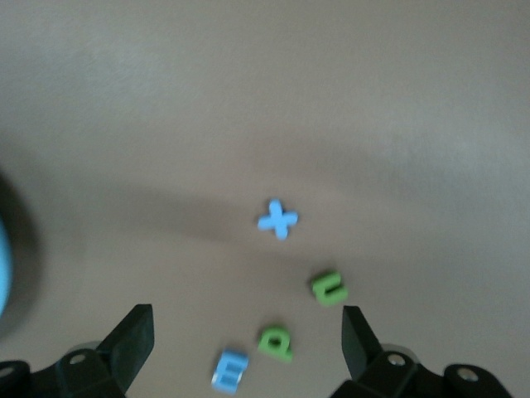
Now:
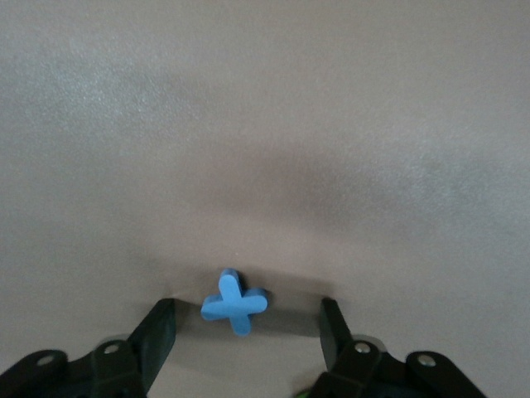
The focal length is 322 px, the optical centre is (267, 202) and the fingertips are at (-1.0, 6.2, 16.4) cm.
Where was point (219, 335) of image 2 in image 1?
[265, 243]
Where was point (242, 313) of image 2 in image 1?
[282, 226]
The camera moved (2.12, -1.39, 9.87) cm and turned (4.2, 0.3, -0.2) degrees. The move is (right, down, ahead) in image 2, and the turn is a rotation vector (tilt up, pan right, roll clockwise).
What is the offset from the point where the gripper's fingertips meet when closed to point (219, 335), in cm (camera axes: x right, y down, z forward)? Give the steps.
Match in image 1: (265, 243)
Lens distortion: small
With the camera's turn undone = (265, 243) rotated by (-4.2, -0.3, 0.2) degrees = (263, 267)
Shift in y = 267 - 335 = -68 px
Pixels from centre = 267 - 202 = 65 px
Depth = (focal length × move down - pixels from centre × move ahead) / shift = (322 × (-1.39) - 65 × 9.87) / (-68) = (-447.58 - 641.55) / (-68) = -1089.13 / (-68) = 16.0 cm
Right of the camera = (x - centre x) × depth / focal length = (219 - 267) × 16.0 / 322 = -2.4 cm
Down from the camera = (y - centre y) × depth / focal length = (335 - 202) × 16.0 / 322 = 6.6 cm
From the fingertips = (right, down, depth) - fingertips = (-2.4, 6.6, 16.0) - (-1.0, 6.2, 16.4) = (-1.4, 0.4, -0.4) cm
If I closed now, would that point be between the fingertips? yes
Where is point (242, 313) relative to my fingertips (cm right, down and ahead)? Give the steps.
Match in image 1: (282, 226)
Lens distortion: small
With the camera's turn undone = (282, 226) rotated by (-4.2, -0.3, 0.2) degrees = (280, 250)
Shift in y = 250 - 313 = -63 px
Pixels from centre = 250 - 202 = 48 px
Depth = (focal length × move down - pixels from centre × move ahead) / shift = (322 × (-1.39) - 48 × 9.87) / (-63) = (-447.58 - 473.76) / (-63) = -921.34 / (-63) = 14.6 cm
Right of the camera = (x - centre x) × depth / focal length = (242 - 267) × 14.6 / 322 = -1.1 cm
Down from the camera = (y - centre y) × depth / focal length = (313 - 202) × 14.6 / 322 = 5.0 cm
From the fingertips = (right, down, depth) - fingertips = (-1.1, 5.0, 14.6) - (-1.0, 6.2, 16.4) = (-0.1, -1.2, -1.8) cm
If I closed now, would that point be between the fingertips? maybe
